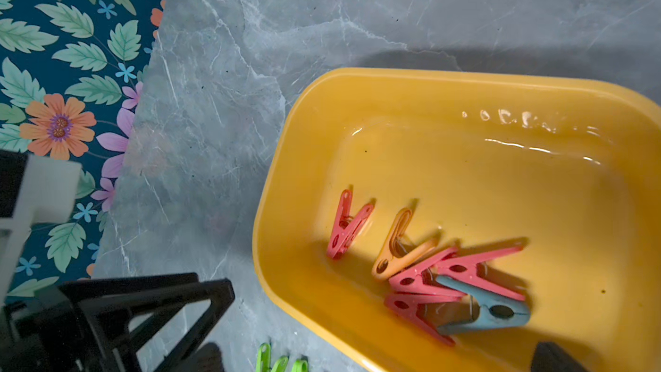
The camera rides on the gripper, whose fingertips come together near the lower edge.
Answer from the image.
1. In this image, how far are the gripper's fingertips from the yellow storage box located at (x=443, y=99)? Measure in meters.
approximately 0.159 m
